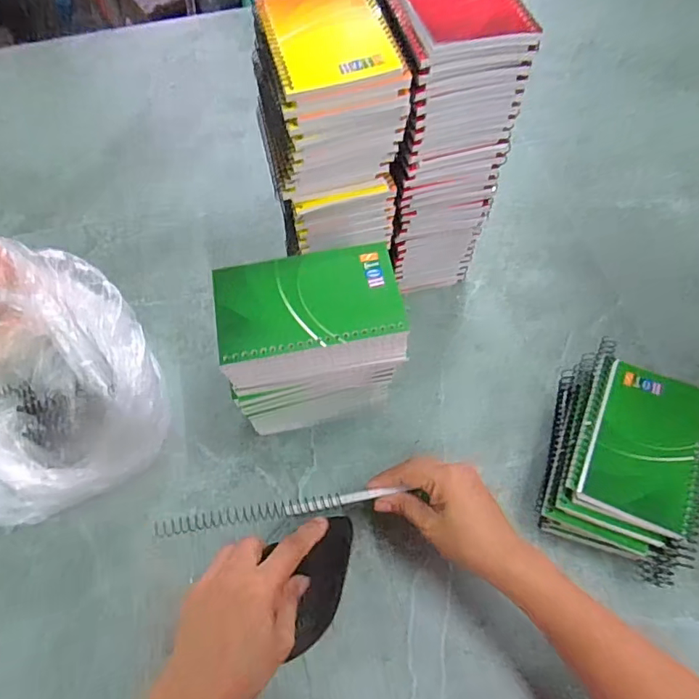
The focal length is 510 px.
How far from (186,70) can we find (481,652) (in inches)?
35.34

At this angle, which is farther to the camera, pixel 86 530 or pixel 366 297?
pixel 86 530

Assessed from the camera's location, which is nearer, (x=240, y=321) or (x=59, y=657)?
(x=240, y=321)

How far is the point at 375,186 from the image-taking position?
1.443 ft

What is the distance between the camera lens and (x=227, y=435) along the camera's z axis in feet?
1.697

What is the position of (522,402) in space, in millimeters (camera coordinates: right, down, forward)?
(176, 54, 519)

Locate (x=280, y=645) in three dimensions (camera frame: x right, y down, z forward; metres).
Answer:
(-0.044, 0.189, 0.316)

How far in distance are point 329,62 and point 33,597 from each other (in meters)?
0.515

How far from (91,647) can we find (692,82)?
3.489ft

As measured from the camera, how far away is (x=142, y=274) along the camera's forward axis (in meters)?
0.640

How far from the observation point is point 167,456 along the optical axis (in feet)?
1.650

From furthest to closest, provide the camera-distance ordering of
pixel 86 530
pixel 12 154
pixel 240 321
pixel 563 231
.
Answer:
1. pixel 12 154
2. pixel 563 231
3. pixel 86 530
4. pixel 240 321

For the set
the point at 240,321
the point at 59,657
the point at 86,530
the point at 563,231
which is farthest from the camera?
the point at 563,231

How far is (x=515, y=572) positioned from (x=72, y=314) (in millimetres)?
483

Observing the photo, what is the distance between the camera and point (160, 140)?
764 millimetres

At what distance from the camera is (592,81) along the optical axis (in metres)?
0.800

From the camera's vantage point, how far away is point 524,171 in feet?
2.312

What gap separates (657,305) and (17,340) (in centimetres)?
70.9

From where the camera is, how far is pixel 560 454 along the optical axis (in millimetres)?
439

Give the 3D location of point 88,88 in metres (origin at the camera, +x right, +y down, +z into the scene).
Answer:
(-0.432, -0.431, 0.834)

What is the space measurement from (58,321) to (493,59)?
0.471m

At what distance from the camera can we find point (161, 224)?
0.683 m

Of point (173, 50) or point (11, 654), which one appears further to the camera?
point (173, 50)
